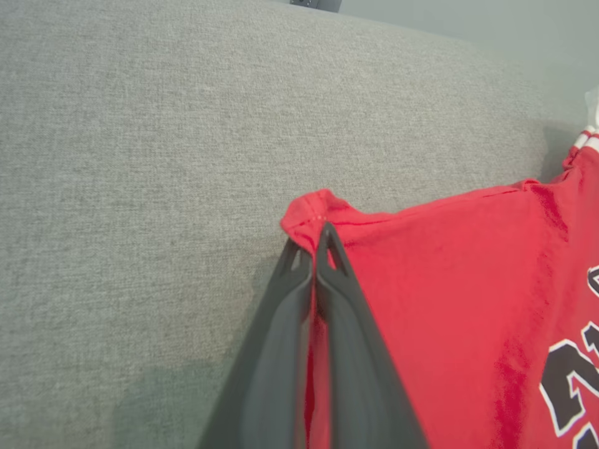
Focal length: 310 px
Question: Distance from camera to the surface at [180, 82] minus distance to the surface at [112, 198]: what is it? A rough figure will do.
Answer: Approx. 0.03 m

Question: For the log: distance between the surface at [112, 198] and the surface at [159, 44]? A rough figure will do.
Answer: Approx. 0.10 m

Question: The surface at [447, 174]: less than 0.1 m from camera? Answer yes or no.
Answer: No

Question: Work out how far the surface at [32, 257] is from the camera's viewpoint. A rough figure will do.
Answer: Approx. 0.12 m

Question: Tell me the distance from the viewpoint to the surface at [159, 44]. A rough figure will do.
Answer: Approx. 0.18 m

